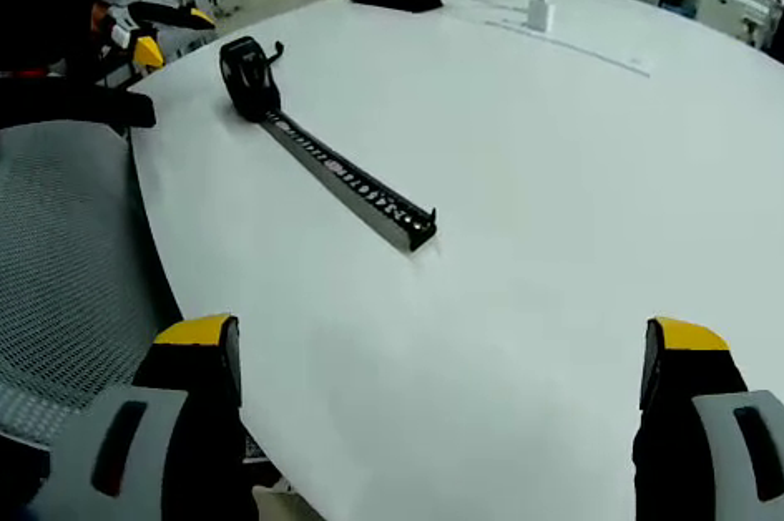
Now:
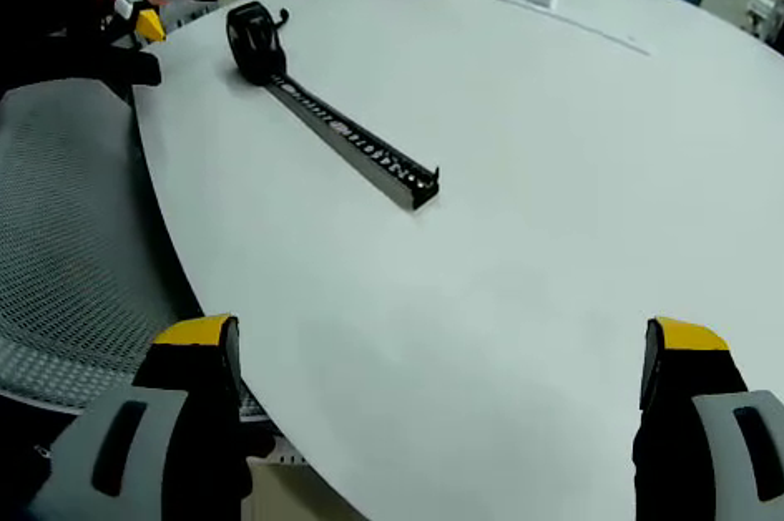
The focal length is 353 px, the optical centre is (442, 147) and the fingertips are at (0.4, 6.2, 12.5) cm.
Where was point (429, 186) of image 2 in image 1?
[425, 227]
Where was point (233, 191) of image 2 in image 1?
[229, 232]
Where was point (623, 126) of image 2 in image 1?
[623, 152]
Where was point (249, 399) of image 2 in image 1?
[250, 442]
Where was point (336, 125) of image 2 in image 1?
[330, 164]
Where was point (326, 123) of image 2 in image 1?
[321, 162]
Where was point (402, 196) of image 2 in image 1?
[399, 238]
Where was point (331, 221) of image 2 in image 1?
[327, 264]
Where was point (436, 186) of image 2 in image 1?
[433, 228]
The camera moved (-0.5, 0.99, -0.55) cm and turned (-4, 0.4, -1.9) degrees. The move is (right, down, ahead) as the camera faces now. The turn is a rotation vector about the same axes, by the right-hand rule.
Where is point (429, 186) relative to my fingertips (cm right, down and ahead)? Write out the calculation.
Same point in image 1: (425, 227)
Lens distortion: too large to triangulate
Estimated depth ≈ 23.9 cm
Right of the camera = (x − centre x) × depth ÷ focal length = (429 − 442) × 23.9 ÷ 353 = -0.9 cm
Down from the camera = (y − centre y) × depth ÷ focal length = (186 − 147) × 23.9 ÷ 353 = 2.6 cm
From the fingertips = (right, down, depth) − fingertips = (-0.9, 2.6, 23.9) − (0.4, 6.2, 12.5) = (-1.3, -3.6, 11.4) cm
If I closed now, would that point be between the fingertips? no
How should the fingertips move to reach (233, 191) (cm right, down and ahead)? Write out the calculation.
Same point in image 1: (229, 232)
Lens distortion: too large to triangulate
Estimated depth ≈ 24.0 cm
Right of the camera ≈ -16.3 cm
Down from the camera ≈ 3.4 cm
From the fingertips = (right, down, depth) − fingertips = (-16.3, 3.4, 24.0) − (0.4, 6.2, 12.5) = (-16.7, -2.8, 11.5) cm
If I closed now, would that point be between the fingertips? no
